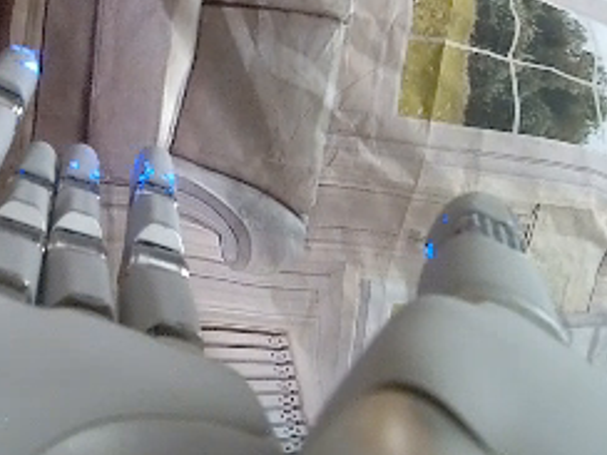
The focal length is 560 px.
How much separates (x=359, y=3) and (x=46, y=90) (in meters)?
0.317

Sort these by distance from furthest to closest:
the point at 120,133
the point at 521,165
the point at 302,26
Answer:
the point at 521,165 > the point at 302,26 > the point at 120,133

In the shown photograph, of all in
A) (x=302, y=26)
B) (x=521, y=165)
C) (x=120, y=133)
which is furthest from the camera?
(x=521, y=165)

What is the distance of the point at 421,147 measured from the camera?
0.606 metres

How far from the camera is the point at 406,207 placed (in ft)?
2.045

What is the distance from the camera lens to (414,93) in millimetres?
598

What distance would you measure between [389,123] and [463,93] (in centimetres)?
7.8

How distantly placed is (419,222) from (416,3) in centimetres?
20.3

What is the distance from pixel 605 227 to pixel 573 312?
0.090m

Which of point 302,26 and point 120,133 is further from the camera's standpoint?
point 302,26

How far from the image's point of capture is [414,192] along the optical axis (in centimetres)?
61.7

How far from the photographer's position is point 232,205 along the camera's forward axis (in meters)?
0.579

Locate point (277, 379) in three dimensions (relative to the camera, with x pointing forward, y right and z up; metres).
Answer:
(0.568, -0.031, -0.135)

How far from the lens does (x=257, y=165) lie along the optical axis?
0.582 metres

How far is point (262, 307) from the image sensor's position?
1.923ft

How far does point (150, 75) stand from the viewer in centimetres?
51.7

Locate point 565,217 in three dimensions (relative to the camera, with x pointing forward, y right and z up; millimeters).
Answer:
(671, 252, 14)

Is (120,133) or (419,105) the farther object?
(419,105)

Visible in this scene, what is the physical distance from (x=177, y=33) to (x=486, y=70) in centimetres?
31.1

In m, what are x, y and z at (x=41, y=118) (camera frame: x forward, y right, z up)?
(0.453, -0.232, 0.090)

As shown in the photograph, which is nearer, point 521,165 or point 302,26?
point 302,26

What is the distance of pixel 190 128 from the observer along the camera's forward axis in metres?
0.555

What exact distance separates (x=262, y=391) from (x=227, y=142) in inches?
8.92
